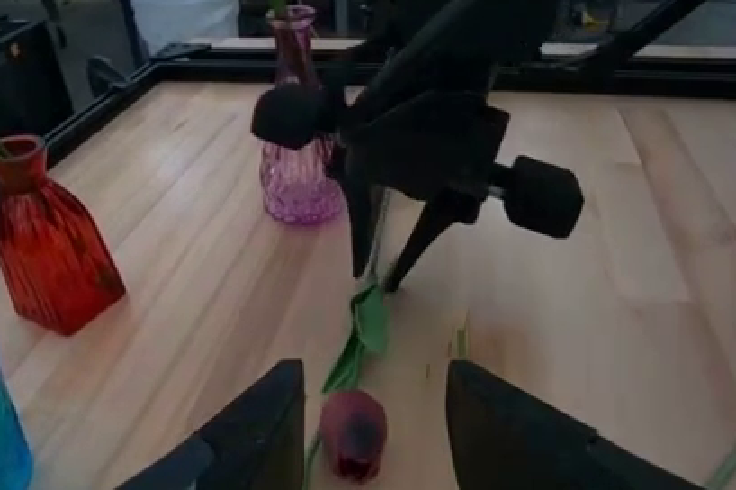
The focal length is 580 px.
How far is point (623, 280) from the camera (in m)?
0.38
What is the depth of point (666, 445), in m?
0.28
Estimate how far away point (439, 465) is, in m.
0.28
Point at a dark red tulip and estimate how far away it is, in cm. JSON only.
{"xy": [351, 427], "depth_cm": 26.1}
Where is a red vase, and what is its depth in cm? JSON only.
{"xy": [63, 281], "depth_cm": 34.9}
